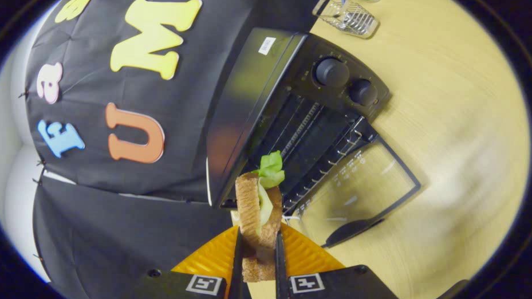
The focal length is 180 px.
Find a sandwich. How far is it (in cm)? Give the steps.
Location: (257, 191)
Edges: (239, 218), (282, 215)
Size in pixels = sqrt((282 - 239)^2 + (218 - 215)^2) = 43 px
True size ≈ 3.0 cm
Depth = focal length * true size / size in pixels = 180 * 3.0 / 43 = 12.6 cm
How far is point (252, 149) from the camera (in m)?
0.233
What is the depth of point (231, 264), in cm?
8.1
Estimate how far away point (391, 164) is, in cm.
22.8
